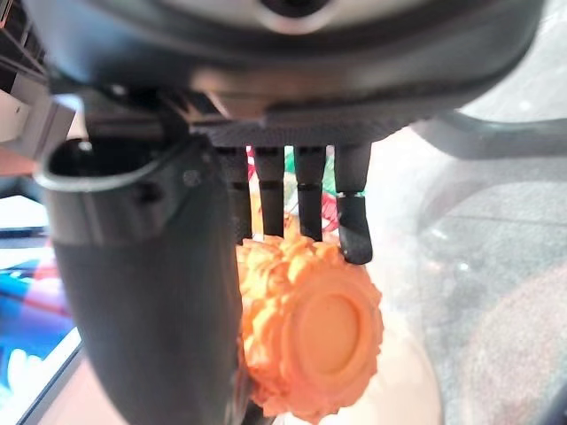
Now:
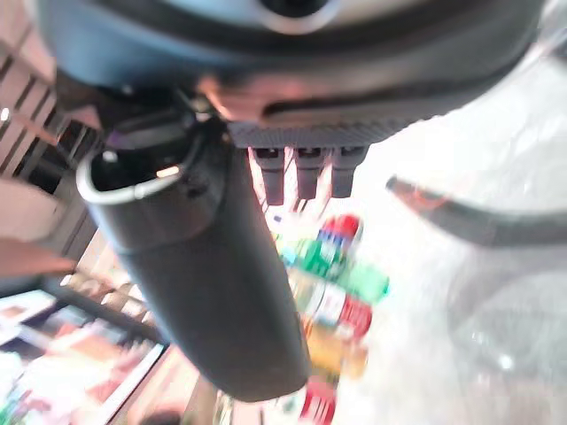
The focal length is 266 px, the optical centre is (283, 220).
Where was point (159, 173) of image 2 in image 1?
moved
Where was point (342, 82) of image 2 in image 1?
on the gripper
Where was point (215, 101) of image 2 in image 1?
on the gripper
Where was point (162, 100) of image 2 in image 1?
on the gripper
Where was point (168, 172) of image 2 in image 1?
moved
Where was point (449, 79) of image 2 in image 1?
on the gripper
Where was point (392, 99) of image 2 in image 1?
on the gripper
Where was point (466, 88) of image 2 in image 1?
on the gripper
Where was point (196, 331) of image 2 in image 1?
on the gripper
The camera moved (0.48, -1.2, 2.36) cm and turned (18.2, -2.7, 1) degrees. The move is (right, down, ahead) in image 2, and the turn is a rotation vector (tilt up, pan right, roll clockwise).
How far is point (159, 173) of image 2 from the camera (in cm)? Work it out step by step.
Match in image 1: it moved, so can't triangulate
Depth by eye ≈ 4.8 cm
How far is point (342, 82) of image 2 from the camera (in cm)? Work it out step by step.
Match in image 1: it moves with the camera, so can't triangulate
Depth by eye ≈ 4.6 cm
